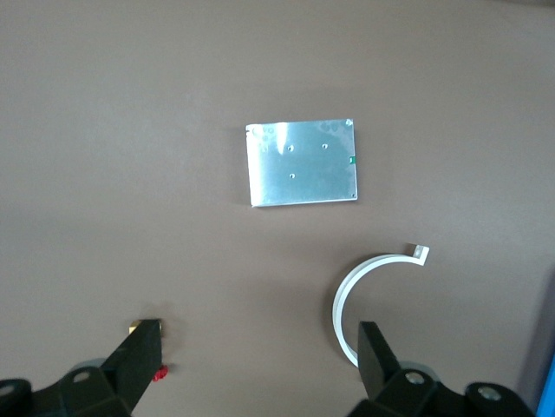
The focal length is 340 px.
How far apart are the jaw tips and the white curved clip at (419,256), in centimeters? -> ~33.1 cm
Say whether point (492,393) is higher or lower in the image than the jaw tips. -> lower
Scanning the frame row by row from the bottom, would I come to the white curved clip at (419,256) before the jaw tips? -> no
